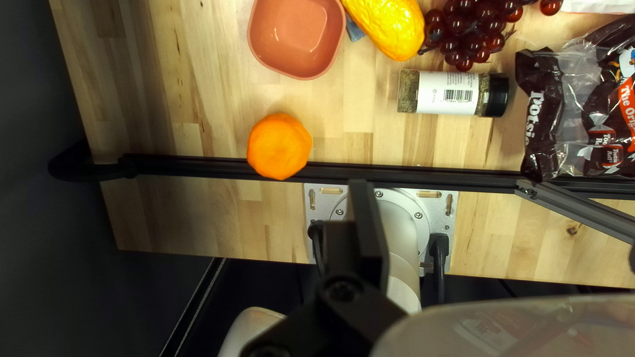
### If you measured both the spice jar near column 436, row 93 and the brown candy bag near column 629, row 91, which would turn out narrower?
The spice jar.

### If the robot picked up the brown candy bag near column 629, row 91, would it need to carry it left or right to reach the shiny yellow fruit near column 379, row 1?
Left.

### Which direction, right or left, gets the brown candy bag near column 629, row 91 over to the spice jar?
Left.

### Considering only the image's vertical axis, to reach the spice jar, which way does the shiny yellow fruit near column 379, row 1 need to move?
Down.

